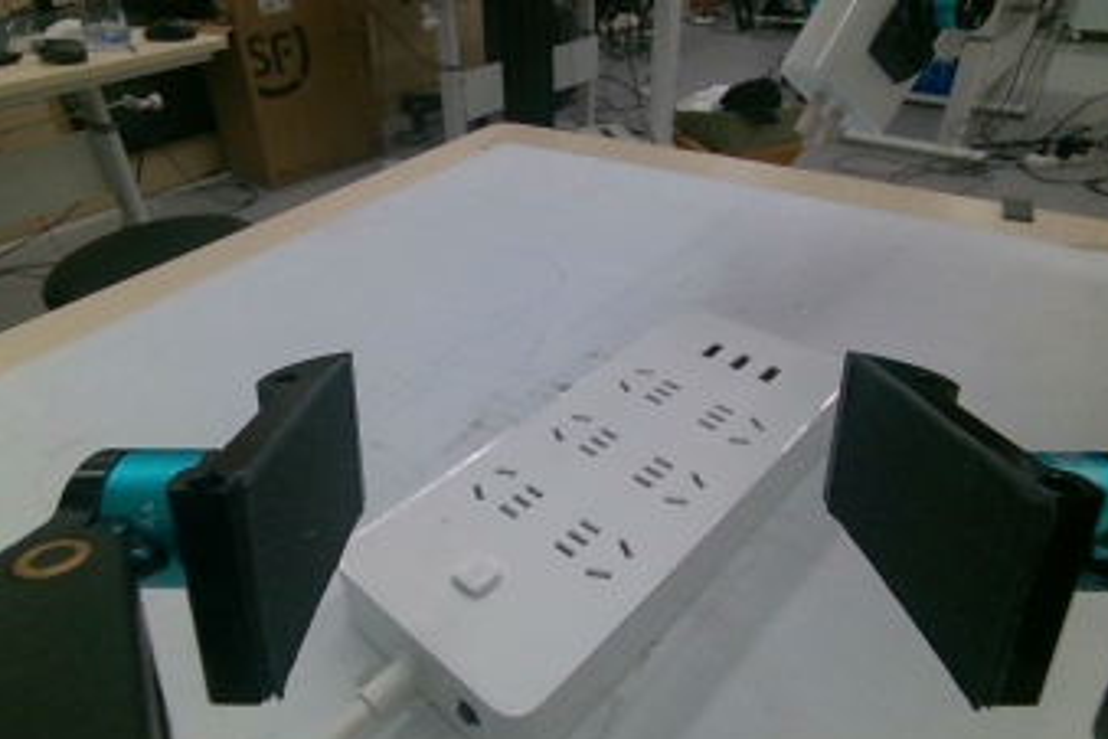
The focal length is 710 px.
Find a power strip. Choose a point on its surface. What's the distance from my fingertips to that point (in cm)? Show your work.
Where the fingertips would meet: at (596, 404), depth ~ 11.2 cm
Power strip: at (609, 505), depth ~ 24.2 cm
Ahead = object depth - fingertip depth = 24.2 - 11.2 = 13.0 cm
Right of the fingertips ~ 1.6 cm
Down from the fingertips ~ 3.7 cm
Distance = sqrt(ahead**2 + right**2 + down**2) = sqrt(13.0**2 + 1.6**2 + 3.7**2) = 13.6 cm
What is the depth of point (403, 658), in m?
0.210
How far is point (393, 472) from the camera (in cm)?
30.3
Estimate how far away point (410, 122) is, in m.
2.978
